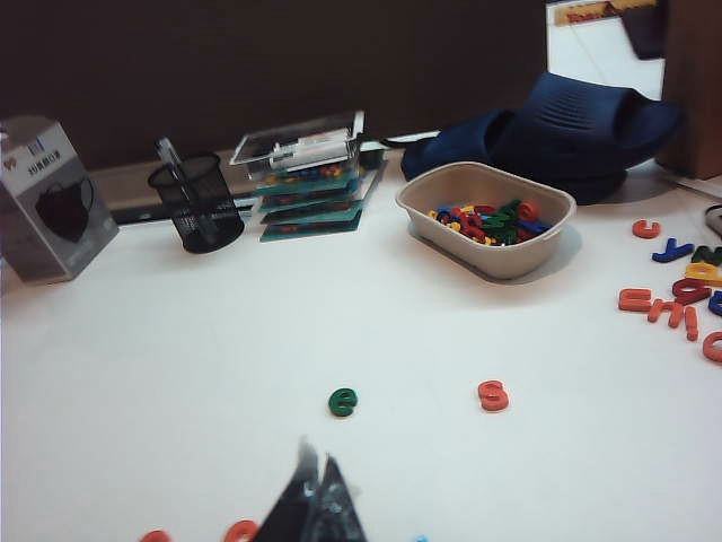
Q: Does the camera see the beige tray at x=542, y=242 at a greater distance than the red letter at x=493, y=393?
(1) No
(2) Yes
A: (2)
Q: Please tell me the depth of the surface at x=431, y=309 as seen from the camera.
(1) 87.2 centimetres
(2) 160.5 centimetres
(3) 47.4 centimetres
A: (3)
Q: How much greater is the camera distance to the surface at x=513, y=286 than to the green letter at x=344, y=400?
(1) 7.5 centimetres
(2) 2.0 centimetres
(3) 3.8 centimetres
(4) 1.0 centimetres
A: (1)
